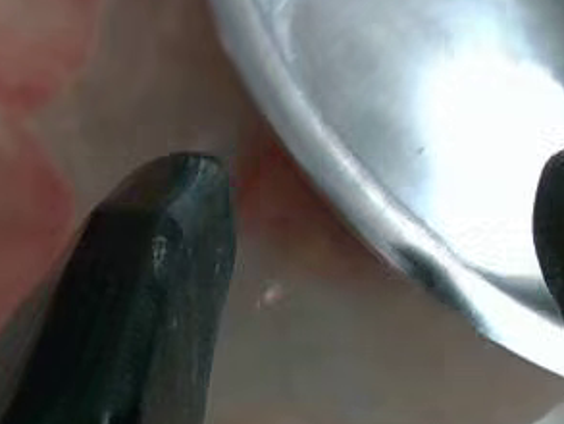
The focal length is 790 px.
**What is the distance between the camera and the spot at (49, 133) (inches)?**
6 inches

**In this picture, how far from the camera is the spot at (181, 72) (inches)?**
6 inches

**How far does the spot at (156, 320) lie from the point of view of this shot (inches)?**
3 inches

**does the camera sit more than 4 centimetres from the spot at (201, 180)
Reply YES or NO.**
YES

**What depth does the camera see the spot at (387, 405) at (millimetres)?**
152 millimetres

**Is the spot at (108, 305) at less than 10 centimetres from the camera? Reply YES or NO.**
YES

